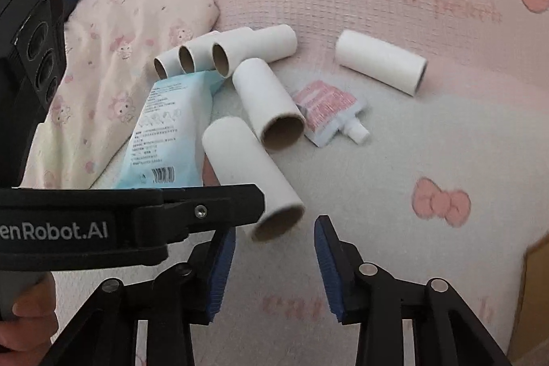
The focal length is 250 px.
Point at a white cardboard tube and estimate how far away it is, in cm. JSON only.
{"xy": [236, 155], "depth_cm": 17.1}
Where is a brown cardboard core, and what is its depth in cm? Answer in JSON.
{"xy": [285, 219], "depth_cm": 16.0}
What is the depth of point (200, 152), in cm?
21.1
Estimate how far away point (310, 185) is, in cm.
19.2
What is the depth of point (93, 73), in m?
0.252
